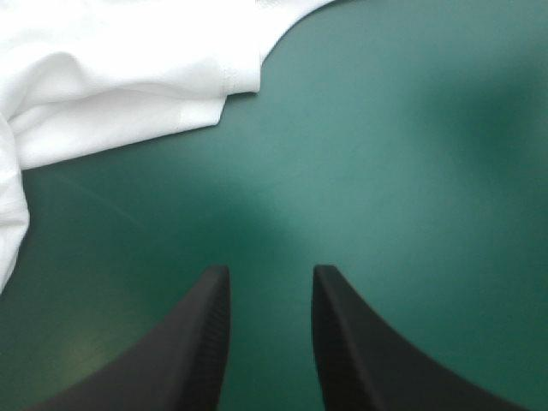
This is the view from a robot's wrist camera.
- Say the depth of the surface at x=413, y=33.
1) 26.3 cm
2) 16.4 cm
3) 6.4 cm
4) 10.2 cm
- 1
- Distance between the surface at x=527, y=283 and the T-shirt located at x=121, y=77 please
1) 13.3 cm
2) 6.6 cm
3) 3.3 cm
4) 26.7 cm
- 4
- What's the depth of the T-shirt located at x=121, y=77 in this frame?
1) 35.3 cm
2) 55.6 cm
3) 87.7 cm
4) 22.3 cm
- 4
